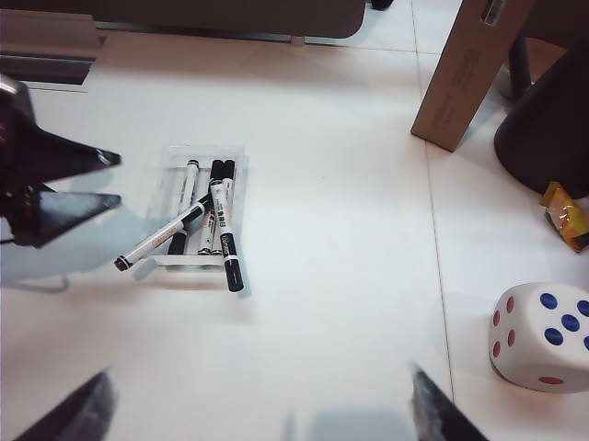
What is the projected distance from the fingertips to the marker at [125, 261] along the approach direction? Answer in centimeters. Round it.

approx. 27 cm

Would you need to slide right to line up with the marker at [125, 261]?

no

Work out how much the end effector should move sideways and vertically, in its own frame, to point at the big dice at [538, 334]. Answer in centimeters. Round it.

right by 21 cm / down by 19 cm

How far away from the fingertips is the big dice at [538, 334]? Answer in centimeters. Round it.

approx. 35 cm

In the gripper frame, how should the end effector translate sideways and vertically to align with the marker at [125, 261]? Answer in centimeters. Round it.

left by 17 cm / down by 18 cm

